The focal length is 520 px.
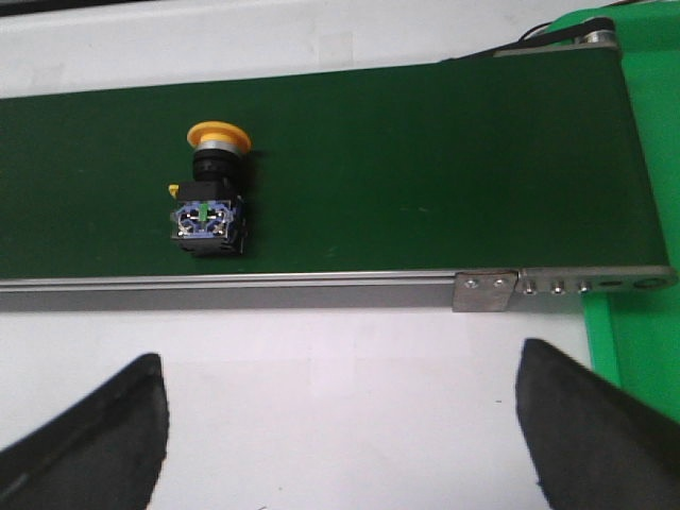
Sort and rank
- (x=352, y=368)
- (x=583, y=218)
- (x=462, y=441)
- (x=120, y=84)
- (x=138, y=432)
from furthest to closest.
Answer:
(x=120, y=84)
(x=352, y=368)
(x=462, y=441)
(x=583, y=218)
(x=138, y=432)

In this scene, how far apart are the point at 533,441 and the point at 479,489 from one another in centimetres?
23.2

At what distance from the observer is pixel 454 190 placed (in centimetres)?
31.5

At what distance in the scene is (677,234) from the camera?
1.137ft

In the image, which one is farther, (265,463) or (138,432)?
(265,463)

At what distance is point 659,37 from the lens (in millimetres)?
397

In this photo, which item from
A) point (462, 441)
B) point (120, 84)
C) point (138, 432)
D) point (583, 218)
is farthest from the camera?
point (120, 84)

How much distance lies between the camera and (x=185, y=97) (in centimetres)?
38.0

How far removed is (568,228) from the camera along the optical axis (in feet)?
0.96

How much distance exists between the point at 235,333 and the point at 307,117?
0.16m

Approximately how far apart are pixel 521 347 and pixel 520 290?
55 millimetres

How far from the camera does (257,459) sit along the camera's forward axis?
33.5cm

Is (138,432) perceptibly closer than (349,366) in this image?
Yes

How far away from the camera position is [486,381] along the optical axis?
33.2 centimetres

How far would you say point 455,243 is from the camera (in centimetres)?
30.1

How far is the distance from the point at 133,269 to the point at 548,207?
0.25 meters

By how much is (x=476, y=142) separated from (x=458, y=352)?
135 millimetres

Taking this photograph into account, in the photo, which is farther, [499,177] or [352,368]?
[352,368]

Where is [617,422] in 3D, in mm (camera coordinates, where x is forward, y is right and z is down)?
(80, 42, 27)

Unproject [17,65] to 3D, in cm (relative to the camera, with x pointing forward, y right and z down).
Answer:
(51.1, -30.9, -17.2)

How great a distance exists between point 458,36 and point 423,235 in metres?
0.23

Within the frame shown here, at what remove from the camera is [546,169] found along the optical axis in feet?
1.02

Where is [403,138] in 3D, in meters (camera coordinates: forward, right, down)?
(0.337, 0.043, -0.067)
